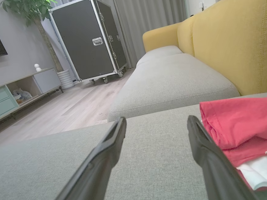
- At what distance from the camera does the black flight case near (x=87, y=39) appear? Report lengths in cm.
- Around 257.6cm
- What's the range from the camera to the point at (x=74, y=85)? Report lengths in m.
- Around 3.549m
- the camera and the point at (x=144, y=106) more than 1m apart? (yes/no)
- No
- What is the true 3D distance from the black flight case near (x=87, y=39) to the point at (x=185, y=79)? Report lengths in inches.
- Around 90.8in
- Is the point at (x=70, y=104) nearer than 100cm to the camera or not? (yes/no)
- No
